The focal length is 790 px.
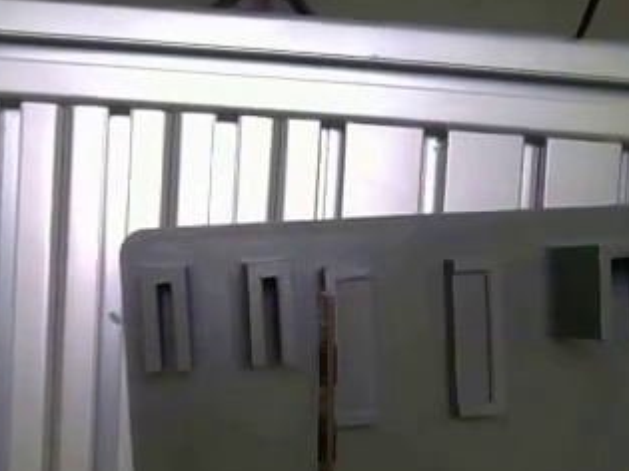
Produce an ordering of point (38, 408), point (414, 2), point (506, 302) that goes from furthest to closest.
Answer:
point (414, 2), point (506, 302), point (38, 408)

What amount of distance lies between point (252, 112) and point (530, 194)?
112mm

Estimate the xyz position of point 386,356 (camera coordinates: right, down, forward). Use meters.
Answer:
(0.026, 0.045, 0.294)

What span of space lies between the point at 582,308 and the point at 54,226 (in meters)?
0.191

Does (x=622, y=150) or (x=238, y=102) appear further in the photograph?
(x=622, y=150)

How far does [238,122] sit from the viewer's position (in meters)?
0.298

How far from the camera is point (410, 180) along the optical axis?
306 millimetres

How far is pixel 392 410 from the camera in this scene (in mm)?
293

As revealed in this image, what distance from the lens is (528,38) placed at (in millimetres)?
314

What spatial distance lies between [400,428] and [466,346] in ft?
0.128

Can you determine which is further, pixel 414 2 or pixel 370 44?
pixel 414 2

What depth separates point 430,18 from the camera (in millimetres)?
1171

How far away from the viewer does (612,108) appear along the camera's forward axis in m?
0.320

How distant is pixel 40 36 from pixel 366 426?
185mm

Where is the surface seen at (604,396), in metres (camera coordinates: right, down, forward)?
(0.111, 0.062, 0.307)

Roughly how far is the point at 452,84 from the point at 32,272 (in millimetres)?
173

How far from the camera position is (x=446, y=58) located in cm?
30.9

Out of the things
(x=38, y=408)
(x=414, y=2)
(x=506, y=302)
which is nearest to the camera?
(x=38, y=408)

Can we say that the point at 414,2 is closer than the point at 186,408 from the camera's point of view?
No

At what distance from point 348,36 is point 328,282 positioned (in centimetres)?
9.3

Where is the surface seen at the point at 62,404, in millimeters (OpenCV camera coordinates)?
(-93, 62, 282)

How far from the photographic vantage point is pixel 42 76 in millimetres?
287

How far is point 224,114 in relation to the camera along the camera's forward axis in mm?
298
